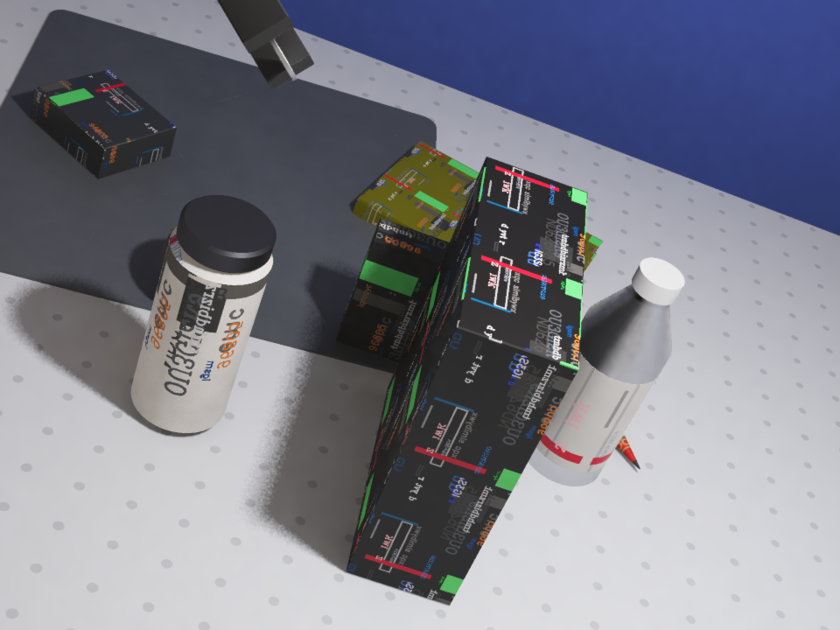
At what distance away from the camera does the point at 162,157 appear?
1.026 metres

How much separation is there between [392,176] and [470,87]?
1.120 feet

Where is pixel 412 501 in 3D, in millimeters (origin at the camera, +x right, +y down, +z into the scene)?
(-4, 104, 741)

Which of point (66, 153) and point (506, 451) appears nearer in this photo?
point (506, 451)

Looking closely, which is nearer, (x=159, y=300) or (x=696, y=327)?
(x=159, y=300)

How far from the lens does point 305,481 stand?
828 mm

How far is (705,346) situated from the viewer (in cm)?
107.8

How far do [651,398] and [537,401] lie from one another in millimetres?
340

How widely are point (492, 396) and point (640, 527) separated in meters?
0.257

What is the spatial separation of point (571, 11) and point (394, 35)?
0.185m

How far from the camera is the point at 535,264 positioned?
724mm

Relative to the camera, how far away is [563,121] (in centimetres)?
140.0

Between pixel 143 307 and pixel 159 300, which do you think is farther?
pixel 143 307

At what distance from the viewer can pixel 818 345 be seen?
1134 millimetres

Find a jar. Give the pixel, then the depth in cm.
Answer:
(203, 312), 75.5 cm

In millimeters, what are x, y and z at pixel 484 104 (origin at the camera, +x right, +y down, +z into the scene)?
(61, -200, 1261)

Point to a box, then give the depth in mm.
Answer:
(102, 122), 989 mm

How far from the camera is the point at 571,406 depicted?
0.864 m

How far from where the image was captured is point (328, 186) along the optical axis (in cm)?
107.2
